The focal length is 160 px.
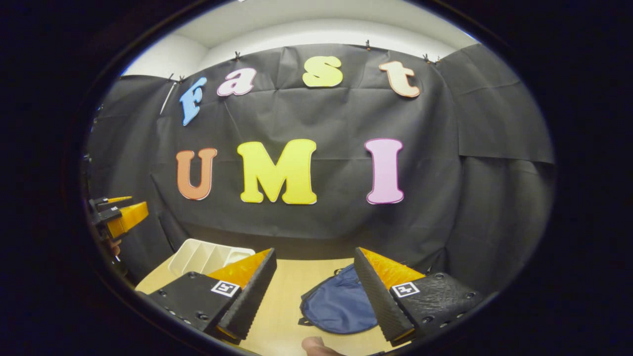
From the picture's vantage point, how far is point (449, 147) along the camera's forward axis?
1.915 feet

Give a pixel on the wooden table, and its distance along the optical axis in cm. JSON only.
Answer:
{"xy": [292, 287], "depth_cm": 57.5}

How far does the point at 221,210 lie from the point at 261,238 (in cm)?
26.9

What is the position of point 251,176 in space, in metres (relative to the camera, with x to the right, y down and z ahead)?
(-0.281, -0.085, 0.705)

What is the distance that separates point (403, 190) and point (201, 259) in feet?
3.15

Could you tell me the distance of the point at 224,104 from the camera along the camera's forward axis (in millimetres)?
641

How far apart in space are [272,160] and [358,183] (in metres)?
0.39

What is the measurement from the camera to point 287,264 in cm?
74.8

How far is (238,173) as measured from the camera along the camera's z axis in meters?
0.71

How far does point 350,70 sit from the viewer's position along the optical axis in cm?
57.0

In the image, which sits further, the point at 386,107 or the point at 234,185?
the point at 234,185

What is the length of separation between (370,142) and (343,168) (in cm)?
17.5

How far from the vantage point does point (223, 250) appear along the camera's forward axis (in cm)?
56.1

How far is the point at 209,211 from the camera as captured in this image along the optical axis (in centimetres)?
75.5

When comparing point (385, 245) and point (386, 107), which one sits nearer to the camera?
point (386, 107)

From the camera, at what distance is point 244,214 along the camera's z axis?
2.403ft

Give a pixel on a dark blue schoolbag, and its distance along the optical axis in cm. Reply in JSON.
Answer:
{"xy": [341, 306], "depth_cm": 37.0}

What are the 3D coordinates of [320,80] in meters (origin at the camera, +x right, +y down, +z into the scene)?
(0.032, -0.596, 0.594)
